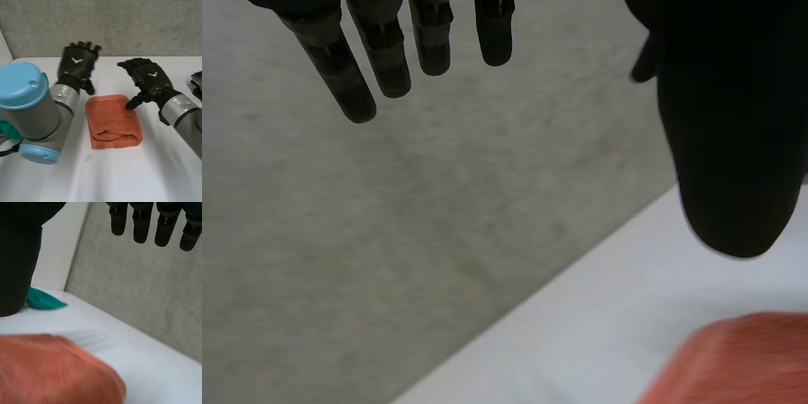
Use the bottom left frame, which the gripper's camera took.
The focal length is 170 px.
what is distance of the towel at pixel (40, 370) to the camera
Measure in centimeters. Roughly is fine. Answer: 24 centimetres.
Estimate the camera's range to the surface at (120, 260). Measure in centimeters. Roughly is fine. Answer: 76 centimetres.
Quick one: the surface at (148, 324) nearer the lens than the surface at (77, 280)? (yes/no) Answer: Yes.
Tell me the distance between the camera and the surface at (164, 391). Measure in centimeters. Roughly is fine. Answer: 33 centimetres.
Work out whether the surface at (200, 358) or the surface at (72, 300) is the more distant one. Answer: The surface at (72, 300).
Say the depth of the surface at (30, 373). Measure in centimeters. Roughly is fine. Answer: 23 centimetres.
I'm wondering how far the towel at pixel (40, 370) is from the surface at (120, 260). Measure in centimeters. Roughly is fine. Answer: 62 centimetres.
